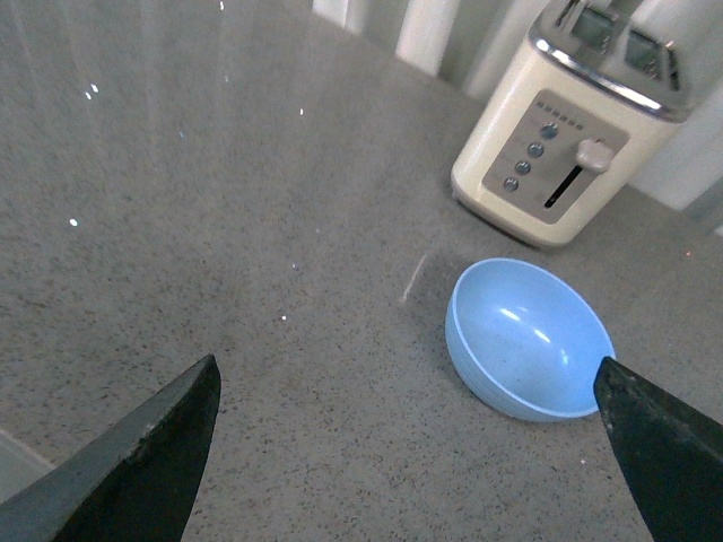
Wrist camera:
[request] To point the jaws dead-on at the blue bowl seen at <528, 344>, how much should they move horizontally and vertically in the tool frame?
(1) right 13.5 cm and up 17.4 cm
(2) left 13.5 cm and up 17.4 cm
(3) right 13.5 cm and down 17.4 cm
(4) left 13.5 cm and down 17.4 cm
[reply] 3
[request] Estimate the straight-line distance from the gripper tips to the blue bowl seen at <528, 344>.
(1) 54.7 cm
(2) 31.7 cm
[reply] 2
